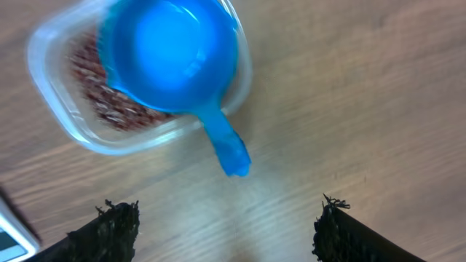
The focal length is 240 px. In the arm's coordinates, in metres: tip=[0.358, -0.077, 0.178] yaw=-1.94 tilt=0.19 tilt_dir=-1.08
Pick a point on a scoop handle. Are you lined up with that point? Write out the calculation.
Scoop handle: at (227, 142)
Going straight down, the gripper lands at: (215, 132)
Offset right in the picture ≈ 0.011 m
Offset up in the picture ≈ -0.009 m
Picture right, in the arm's axes = (cos(yaw), sin(yaw)) = (cos(-1.94), sin(-1.94)) = (-0.361, -0.933)
Picture up, in the arm's axes = (-sin(yaw), cos(yaw)) = (0.933, -0.361)
Move = offset right × picture right + offset up × picture up = 0.011 × (-0.361, -0.933) + (-0.009) × (0.933, -0.361) = (-0.012, -0.007) m
Target = tip + move = (0.358, -0.077) + (-0.012, -0.007) = (0.346, -0.084) m
Distance to move = √((-0.012)² + (-0.007)²) = 0.014 m
Lined up (within 0.02 m)? 0.014 < 0.02, so yes
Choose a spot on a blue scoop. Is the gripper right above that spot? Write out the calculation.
Blue scoop: at (169, 41)
Going straight down, the gripper lands at: (215, 132)
Offset right in the picture ≈ -0.037 m
Offset up in the picture ≈ 0.077 m
Picture right, in the arm's axes = (cos(yaw), sin(yaw)) = (cos(-1.94), sin(-1.94)) = (-0.361, -0.933)
Picture up, in the arm's axes = (-sin(yaw), cos(yaw)) = (0.933, -0.361)
Move = offset right × picture right + offset up × picture up = -0.037 × (-0.361, -0.933) + 0.077 × (0.933, -0.361) = (0.085, 0.007) m
Target = tip + move = (0.358, -0.077) + (0.085, 0.007) = (0.443, -0.070) m
Distance to move = √(0.085² + 0.007²) = 0.085 m
Lined up (within 0.02 m)? 0.085 ≥ 0.02, so no
